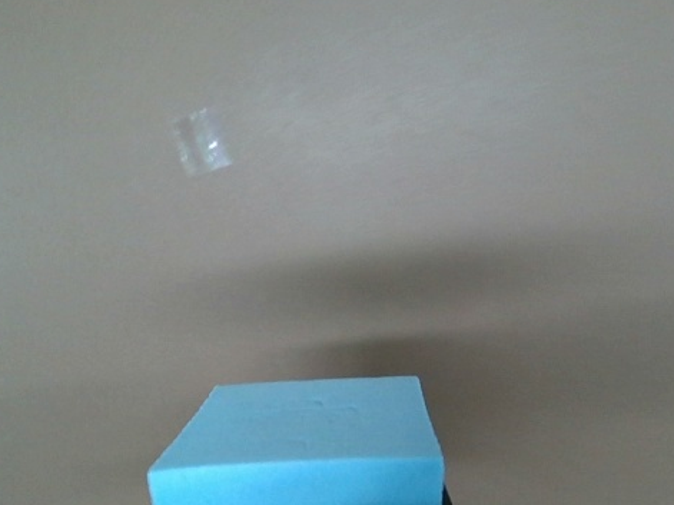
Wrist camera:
Identify whichever of the sky-blue block at (296, 494) and the spot at pixel (292, 60) lies farther from the camera. Reply in plain English.
Comparing the sky-blue block at (296, 494) with the spot at pixel (292, 60), the object at greater depth is the spot at pixel (292, 60).

So how far away from us is the spot at pixel (488, 190) in this picture? (Unit: cm) Reply in plain English.
Judging by eye, the spot at pixel (488, 190) is 26 cm from the camera.

Check: the spot at pixel (494, 120) nearer than 50 cm to camera? (Y/N)
Y

How far does the camera sit from the spot at pixel (202, 185)? (Unit: cm) Reply in plain English.
Measured from the camera, the spot at pixel (202, 185) is 27 cm away.

